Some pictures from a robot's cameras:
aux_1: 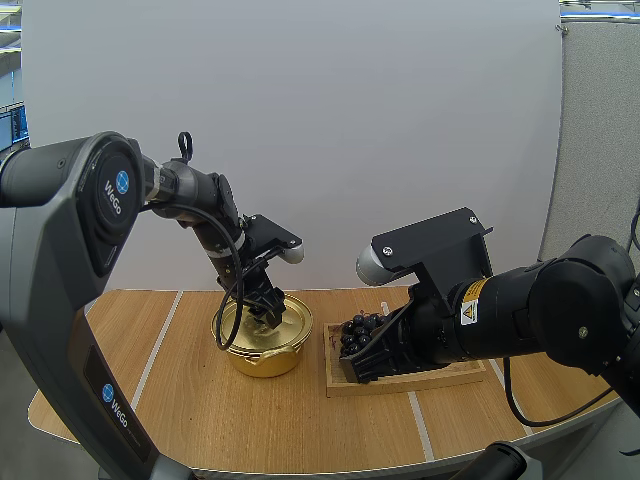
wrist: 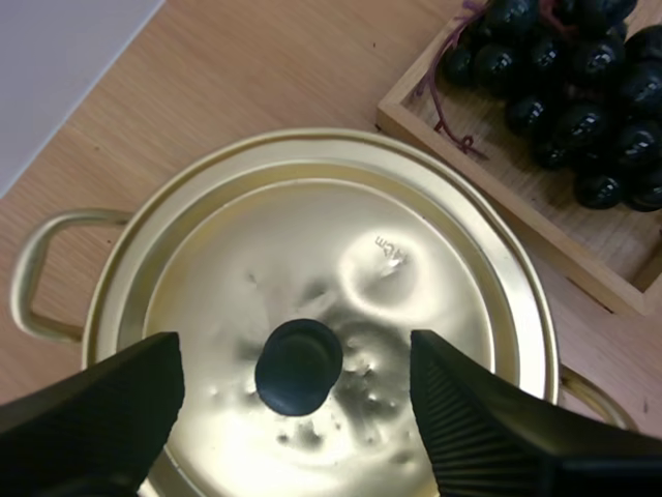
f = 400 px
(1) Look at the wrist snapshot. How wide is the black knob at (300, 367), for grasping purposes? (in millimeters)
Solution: 25 millimeters.
